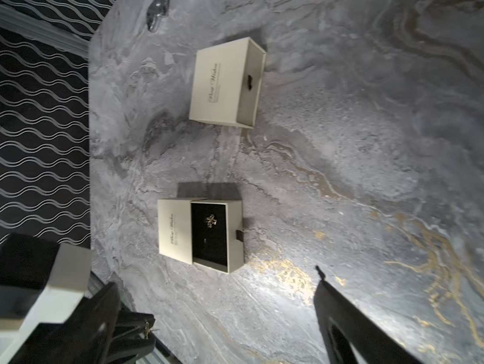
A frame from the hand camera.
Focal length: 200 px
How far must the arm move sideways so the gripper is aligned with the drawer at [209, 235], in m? Best guess: 0.015 meters left.
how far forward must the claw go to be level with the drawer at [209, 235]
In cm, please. 14.1 centimeters along the approach axis.
